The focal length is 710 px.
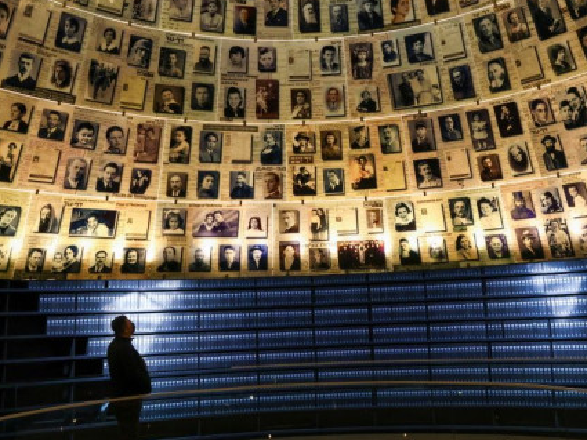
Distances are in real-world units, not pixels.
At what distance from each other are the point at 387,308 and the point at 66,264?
16.6 ft

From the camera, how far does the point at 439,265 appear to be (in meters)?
11.5

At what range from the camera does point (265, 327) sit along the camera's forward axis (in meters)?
11.6

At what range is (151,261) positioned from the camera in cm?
1162

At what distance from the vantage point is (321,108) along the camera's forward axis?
38.8ft

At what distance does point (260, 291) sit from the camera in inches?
466

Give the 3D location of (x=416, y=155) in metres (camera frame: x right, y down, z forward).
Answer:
(2.02, -1.06, 11.57)

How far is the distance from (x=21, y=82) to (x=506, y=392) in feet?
25.2

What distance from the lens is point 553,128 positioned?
1031cm

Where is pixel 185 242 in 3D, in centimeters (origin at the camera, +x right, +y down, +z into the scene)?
(-174, 35, 1182)

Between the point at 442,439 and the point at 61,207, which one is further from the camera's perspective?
the point at 61,207

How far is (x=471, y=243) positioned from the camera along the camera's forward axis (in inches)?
446

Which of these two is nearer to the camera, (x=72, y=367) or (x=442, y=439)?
(x=442, y=439)

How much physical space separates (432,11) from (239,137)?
12.3 feet

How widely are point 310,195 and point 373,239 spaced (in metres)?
1.30

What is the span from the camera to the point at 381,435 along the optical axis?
323 inches

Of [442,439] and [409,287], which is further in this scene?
[409,287]

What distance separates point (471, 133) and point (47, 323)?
696 centimetres

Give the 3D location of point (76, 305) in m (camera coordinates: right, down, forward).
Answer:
(-3.18, 1.25, 10.85)

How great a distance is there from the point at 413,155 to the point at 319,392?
15.0ft

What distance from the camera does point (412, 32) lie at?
445 inches
